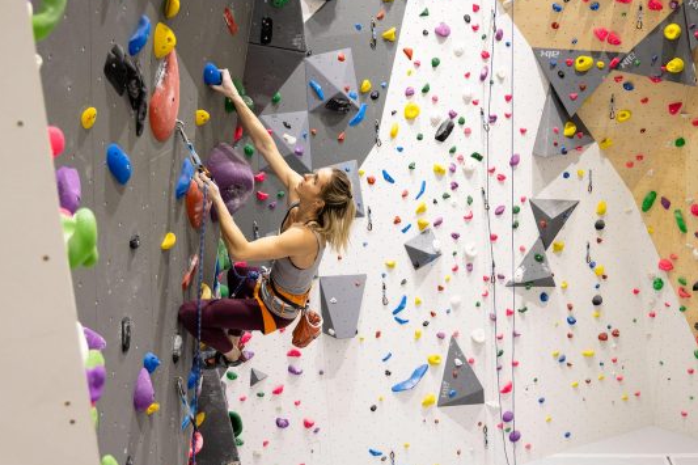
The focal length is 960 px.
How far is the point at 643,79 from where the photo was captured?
480 cm

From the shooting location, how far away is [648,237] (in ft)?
16.6

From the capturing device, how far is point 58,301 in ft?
5.64

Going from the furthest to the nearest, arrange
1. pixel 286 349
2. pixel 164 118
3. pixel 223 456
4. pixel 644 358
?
pixel 644 358, pixel 286 349, pixel 223 456, pixel 164 118

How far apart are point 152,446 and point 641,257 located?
311 cm

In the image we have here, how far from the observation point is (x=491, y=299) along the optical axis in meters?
4.77

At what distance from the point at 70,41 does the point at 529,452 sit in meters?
3.68

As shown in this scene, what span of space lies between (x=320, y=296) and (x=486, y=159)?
1.07 metres

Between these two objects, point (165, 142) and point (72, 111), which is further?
point (165, 142)

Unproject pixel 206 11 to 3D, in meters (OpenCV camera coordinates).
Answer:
(-0.47, -0.73, 3.19)

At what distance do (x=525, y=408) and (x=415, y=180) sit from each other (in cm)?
140

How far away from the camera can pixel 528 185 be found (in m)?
4.78

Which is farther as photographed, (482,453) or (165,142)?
(482,453)

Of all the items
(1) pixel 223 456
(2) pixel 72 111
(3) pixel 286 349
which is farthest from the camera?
(3) pixel 286 349

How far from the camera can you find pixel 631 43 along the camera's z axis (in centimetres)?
471

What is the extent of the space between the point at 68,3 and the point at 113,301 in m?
0.77

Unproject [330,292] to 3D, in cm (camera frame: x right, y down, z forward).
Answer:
(-8, 27, 434)

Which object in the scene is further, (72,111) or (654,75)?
(654,75)

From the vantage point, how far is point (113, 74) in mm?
2357

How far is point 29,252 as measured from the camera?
5.56ft

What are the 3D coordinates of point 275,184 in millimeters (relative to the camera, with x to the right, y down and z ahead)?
(-314, -207, 4125)

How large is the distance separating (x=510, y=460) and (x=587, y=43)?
214 centimetres

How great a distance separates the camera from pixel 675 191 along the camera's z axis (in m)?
4.96
